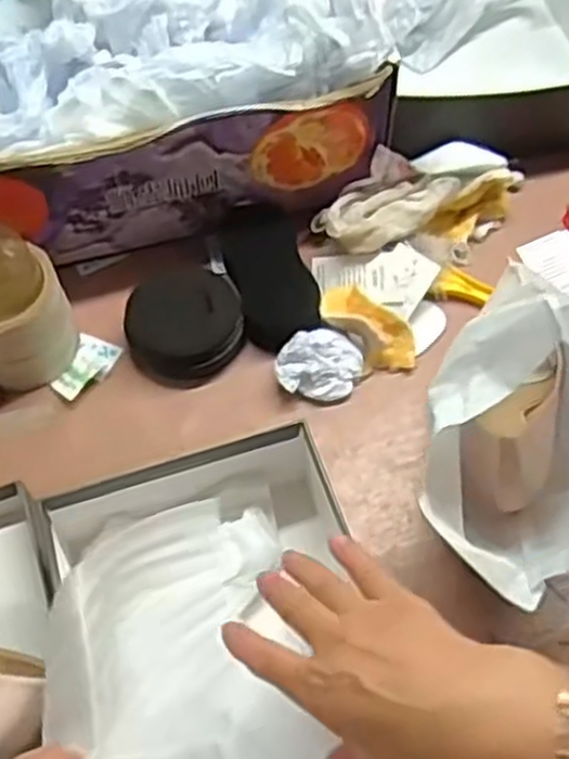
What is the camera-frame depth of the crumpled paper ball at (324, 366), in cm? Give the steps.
Edges: (273, 367), (364, 367)
True span across the line of sight: about 7.2 cm
Span in pixels = 364 - 273 = 91 px
Focal length: about 830 px
Distance from the camera = focal length * true span / span in pixels = 830 * 7.2 / 91 = 65.7 cm
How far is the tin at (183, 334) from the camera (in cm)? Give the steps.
Edges: (123, 327), (244, 327)
True span across the line of sight: about 9.8 cm
Span in pixels = 244 - 123 = 121 px
Distance from the camera = focal length * true span / span in pixels = 830 * 9.8 / 121 = 67.2 cm
